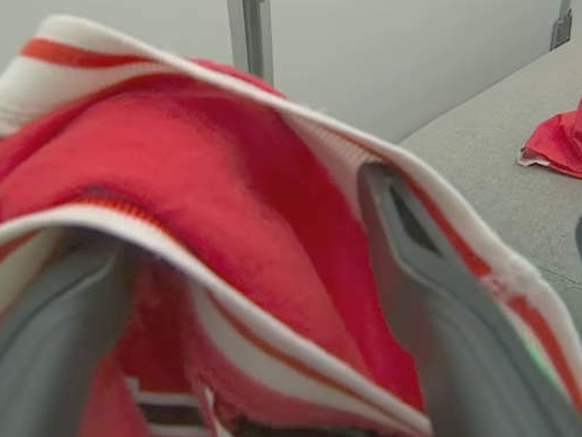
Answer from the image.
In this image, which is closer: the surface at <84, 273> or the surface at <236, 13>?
surface at <84, 273>
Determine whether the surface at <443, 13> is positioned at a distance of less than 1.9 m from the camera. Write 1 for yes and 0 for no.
1
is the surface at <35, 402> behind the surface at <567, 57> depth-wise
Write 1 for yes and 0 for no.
0
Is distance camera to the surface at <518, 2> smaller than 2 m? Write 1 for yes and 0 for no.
1
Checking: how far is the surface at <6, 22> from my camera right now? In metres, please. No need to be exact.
0.48
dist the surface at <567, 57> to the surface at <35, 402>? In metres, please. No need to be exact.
0.86
